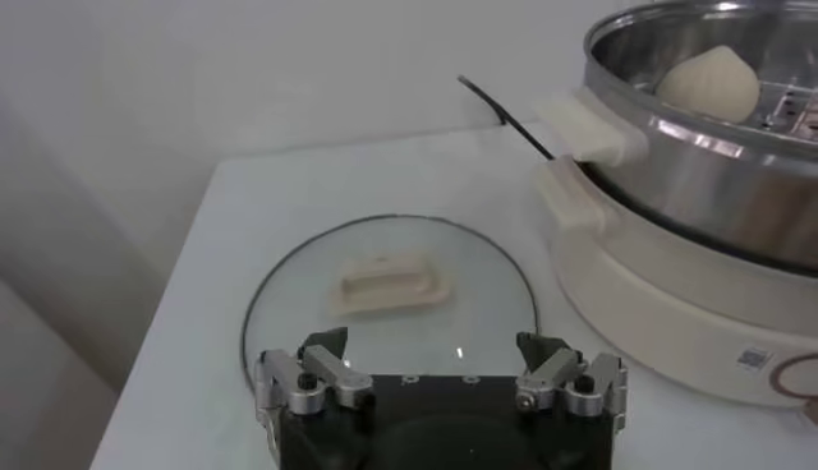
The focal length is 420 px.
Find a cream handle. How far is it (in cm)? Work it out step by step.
Location: (385, 288)
Edges: (337, 288), (441, 276)
Size in the image = √((441 - 337)² + (288 - 276)²) = 105 px
True size ≈ 9.9 cm
Distance from the camera = focal length · true size / size in the image = 420 · 9.9 / 105 = 39.6 cm
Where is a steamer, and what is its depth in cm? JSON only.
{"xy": [690, 166], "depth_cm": 25.1}
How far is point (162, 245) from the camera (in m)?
0.701
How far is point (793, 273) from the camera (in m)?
0.244
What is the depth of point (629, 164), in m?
0.281
